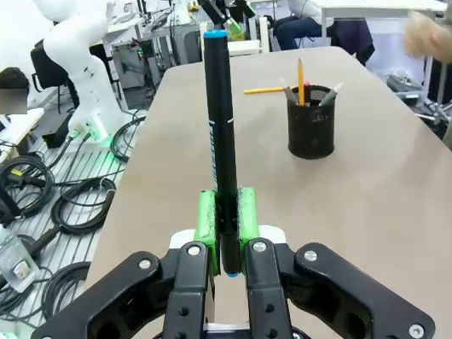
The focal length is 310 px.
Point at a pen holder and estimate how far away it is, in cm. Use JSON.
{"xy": [311, 123], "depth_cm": 46.5}
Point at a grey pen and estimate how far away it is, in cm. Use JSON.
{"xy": [334, 91], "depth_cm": 44.9}
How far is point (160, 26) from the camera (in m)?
2.328
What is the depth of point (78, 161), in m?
0.845
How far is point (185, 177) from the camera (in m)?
0.505
